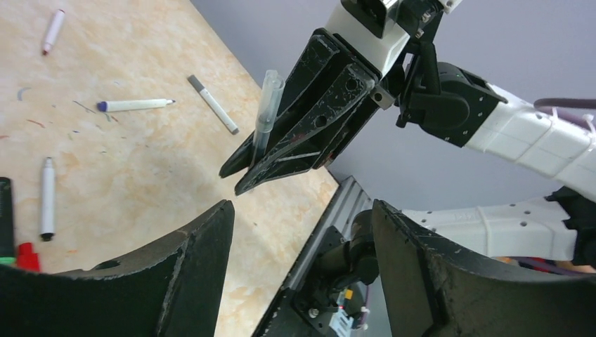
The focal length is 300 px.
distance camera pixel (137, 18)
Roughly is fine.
0.50 m.

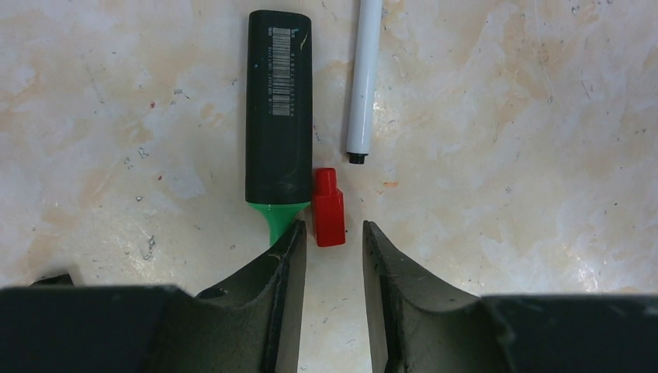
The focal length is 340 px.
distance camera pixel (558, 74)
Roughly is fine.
0.17 m.

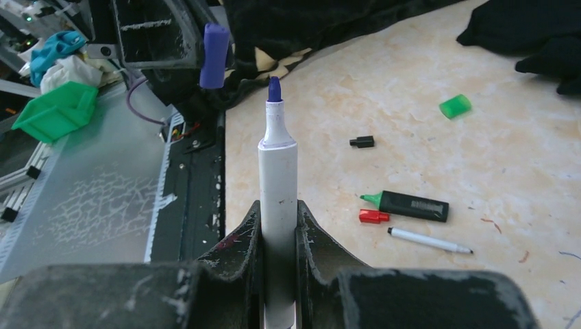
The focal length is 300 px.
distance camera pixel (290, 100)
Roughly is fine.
0.55 m.

